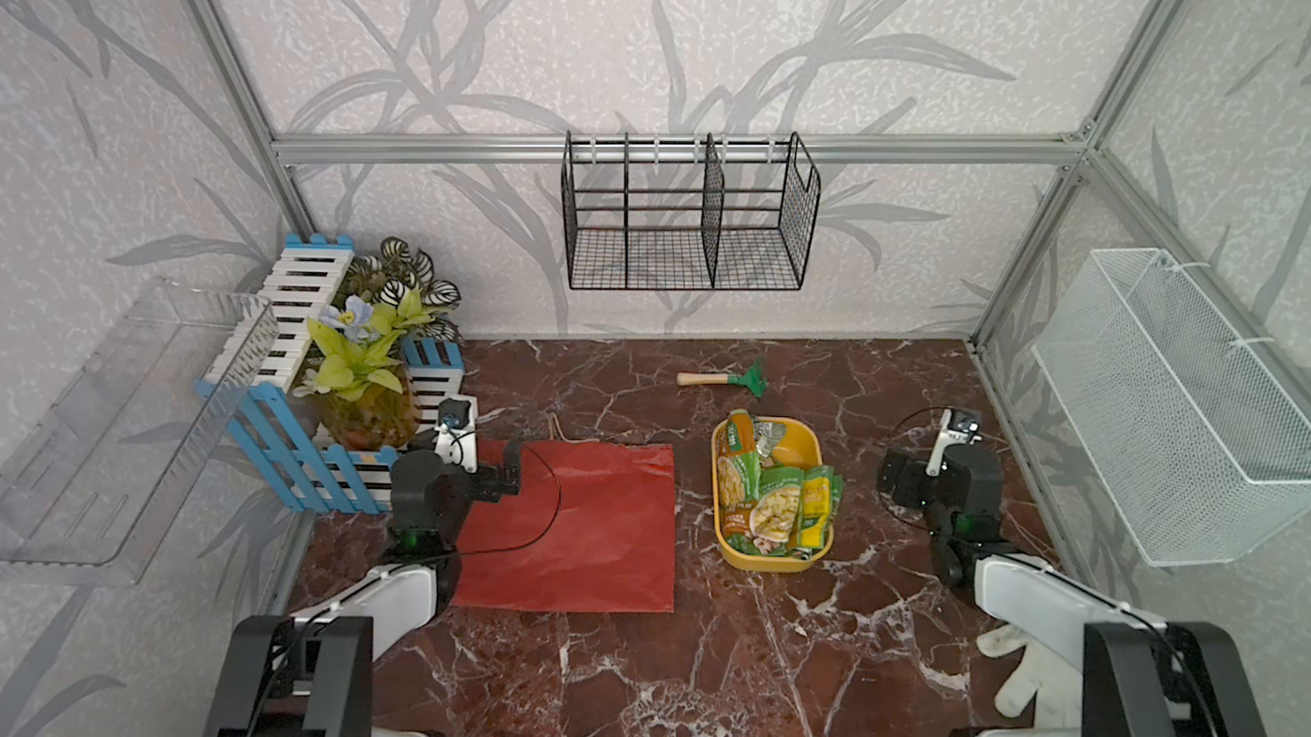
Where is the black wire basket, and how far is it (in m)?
(640, 212), 1.063 m
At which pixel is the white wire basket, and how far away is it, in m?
(1215, 466), 0.630 m
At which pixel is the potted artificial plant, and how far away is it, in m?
(365, 378), 0.850 m
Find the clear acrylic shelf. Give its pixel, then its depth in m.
(83, 500), 0.652 m
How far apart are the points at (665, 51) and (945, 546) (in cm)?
71.5
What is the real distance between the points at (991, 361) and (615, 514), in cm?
80.6
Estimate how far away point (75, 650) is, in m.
0.658
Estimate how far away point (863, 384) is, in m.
1.168
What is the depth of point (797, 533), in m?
0.886
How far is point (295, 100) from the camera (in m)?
0.924
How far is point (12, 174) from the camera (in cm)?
59.2
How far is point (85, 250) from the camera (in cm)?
67.0
